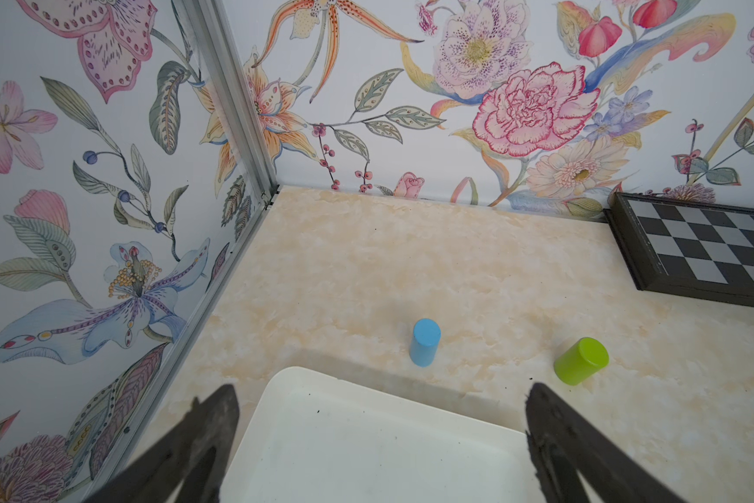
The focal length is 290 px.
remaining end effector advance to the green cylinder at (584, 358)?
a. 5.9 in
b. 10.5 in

a

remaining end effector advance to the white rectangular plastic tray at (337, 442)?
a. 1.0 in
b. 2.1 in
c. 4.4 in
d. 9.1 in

c

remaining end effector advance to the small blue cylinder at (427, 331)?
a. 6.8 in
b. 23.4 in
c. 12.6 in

a

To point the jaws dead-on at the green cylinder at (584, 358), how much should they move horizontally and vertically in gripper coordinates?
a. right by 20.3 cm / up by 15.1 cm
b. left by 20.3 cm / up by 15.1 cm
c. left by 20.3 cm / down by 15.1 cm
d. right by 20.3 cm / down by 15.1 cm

d

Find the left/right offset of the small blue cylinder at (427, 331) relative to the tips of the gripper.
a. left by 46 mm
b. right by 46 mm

b

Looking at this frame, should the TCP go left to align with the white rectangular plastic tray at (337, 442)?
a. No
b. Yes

b

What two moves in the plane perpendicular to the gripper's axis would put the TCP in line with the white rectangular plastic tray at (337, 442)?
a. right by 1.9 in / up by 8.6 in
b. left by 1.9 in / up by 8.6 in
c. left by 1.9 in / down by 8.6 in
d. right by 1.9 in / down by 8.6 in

c

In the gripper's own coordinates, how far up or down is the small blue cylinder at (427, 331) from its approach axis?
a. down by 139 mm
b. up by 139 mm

a

